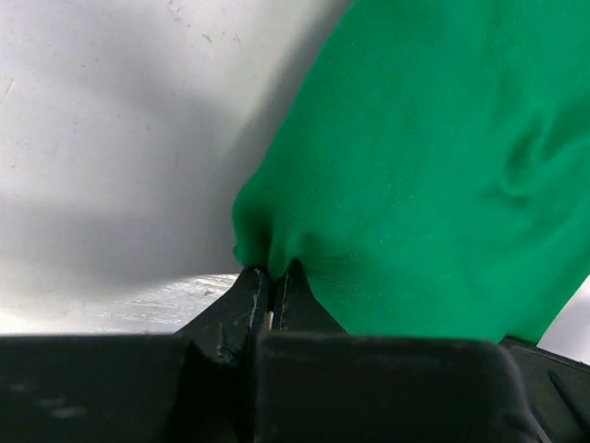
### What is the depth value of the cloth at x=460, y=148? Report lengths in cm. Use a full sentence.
Along the camera's viewing axis, the cloth at x=460, y=148 is 16 centimeters out.

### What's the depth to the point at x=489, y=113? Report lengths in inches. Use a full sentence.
From the viewpoint of this photo, the point at x=489, y=113 is 6 inches away.

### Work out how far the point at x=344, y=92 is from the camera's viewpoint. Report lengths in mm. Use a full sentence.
The point at x=344, y=92 sits 129 millimeters from the camera.

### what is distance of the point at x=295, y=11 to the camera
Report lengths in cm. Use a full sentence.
From the lens, the point at x=295, y=11 is about 11 centimeters away.

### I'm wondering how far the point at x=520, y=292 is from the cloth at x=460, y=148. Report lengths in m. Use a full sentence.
The segment joining the cloth at x=460, y=148 and the point at x=520, y=292 has a length of 0.12 meters.

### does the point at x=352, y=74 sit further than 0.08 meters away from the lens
yes

